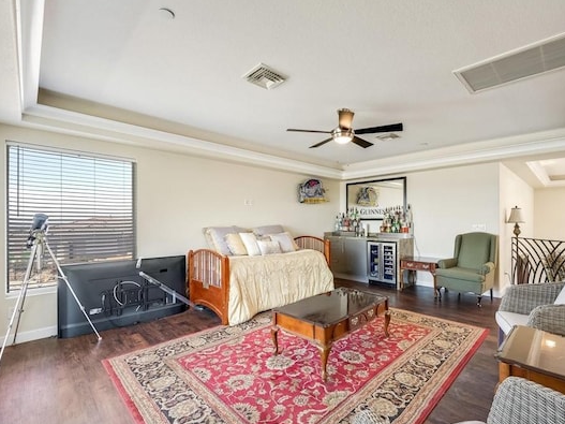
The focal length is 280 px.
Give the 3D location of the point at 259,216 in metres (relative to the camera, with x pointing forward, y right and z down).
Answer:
(5.28, -0.39, 0.08)

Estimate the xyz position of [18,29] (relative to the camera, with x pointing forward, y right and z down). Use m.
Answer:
(1.68, -1.42, -0.99)

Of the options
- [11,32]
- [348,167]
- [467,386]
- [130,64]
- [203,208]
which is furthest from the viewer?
[348,167]

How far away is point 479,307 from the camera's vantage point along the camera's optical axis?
3.83 meters

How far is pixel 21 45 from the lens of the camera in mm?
1929

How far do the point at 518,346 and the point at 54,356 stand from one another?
367 centimetres

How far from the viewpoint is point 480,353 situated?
2487 millimetres

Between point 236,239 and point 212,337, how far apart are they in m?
1.61

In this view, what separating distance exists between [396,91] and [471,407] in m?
2.68

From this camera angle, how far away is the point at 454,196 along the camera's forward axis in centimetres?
492

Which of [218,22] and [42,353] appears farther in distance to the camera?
[42,353]

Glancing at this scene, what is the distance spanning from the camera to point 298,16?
1785 mm

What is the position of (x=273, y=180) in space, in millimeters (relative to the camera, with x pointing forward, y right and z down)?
(5519, -136, -598)

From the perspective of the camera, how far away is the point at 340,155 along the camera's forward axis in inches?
213

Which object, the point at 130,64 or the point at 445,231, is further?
the point at 445,231

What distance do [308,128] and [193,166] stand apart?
186cm

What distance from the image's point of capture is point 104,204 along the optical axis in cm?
372

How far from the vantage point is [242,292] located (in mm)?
3555

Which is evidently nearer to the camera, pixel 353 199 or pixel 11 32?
pixel 11 32

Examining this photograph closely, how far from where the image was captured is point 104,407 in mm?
1981

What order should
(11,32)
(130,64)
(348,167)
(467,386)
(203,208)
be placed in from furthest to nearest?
1. (348,167)
2. (203,208)
3. (130,64)
4. (467,386)
5. (11,32)

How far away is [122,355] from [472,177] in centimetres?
552

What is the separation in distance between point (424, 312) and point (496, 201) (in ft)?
7.77
